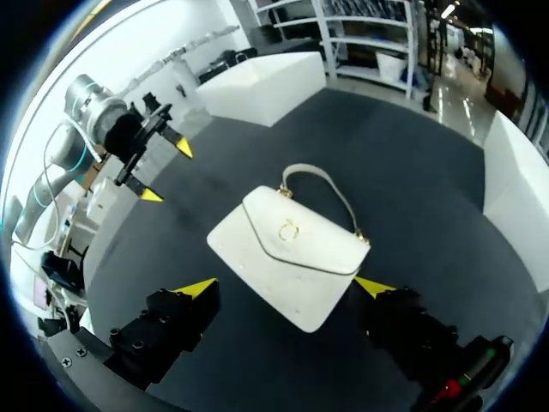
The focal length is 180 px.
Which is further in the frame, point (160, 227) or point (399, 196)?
point (160, 227)

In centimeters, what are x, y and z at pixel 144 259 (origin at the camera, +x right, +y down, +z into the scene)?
(-35.1, 11.8, 34.9)

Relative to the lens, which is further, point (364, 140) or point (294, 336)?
point (364, 140)

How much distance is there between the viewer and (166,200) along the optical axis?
0.434m

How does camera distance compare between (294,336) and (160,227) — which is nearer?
(294,336)

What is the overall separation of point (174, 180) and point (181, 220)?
17.1 centimetres

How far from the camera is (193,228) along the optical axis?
1.159ft

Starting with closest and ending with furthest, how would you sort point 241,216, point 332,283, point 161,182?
point 332,283
point 241,216
point 161,182

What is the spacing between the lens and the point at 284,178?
13.70 inches

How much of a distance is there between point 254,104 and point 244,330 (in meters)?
0.501

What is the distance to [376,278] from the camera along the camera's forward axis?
0.226 m

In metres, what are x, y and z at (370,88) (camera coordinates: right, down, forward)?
(1.129, -1.623, 1.770)

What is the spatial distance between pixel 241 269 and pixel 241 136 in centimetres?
39.8

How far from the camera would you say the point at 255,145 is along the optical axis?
0.440m

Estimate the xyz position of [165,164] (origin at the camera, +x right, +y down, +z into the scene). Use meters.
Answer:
(-0.436, -0.179, 0.549)

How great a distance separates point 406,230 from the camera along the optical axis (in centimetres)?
24.6

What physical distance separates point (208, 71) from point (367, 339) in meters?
2.117

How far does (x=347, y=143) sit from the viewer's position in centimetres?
36.7

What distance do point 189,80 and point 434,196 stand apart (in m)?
2.168

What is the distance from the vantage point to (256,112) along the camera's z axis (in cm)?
44.3

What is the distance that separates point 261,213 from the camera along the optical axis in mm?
259

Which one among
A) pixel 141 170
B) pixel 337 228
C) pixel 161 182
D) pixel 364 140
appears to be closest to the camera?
pixel 337 228

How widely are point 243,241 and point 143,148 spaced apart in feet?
0.780
